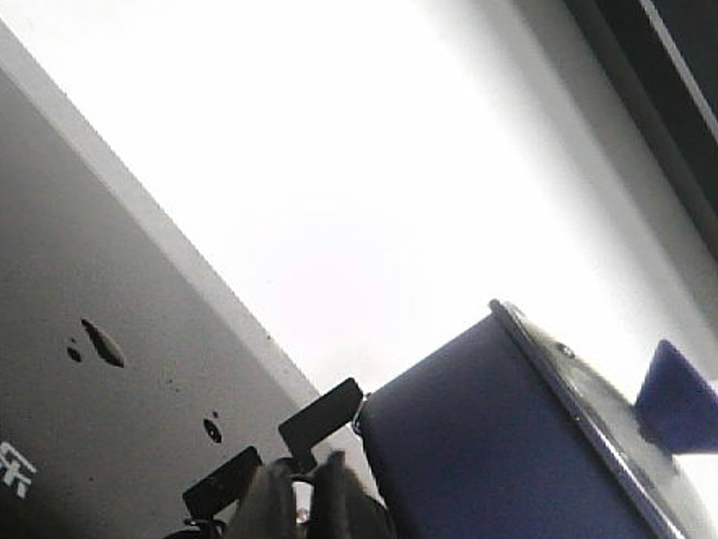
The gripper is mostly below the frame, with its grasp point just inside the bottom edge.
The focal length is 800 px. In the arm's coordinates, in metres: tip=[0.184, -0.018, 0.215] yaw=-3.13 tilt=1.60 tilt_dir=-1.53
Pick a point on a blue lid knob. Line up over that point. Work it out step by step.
Blue lid knob: pixel (684, 416)
Going straight down, the gripper lands: below the image
Gap right in the image ≈ 0.171 m
Gap up in the image ≈ 0.209 m
Image right, in the arm's axes = (cos(yaw), sin(yaw)) = (cos(-3.13), sin(-3.13)) = (-1.000, -0.012)
Image up, in the arm's axes = (-sin(yaw), cos(yaw)) = (0.012, -1.000)
Move = gap right × image right + gap up × image up = 0.171 × (-1.000, -0.012) + 0.209 × (0.012, -1.000) = (-0.168, -0.211) m
Target = tip + move = (0.184, -0.018) + (-0.168, -0.211) = (0.016, -0.229) m
Length of the move = √((-0.168)² + (-0.211)²) = 0.270 m
Lined up to begin with (within 0.02 m)? 0.270 ≥ 0.02, so no
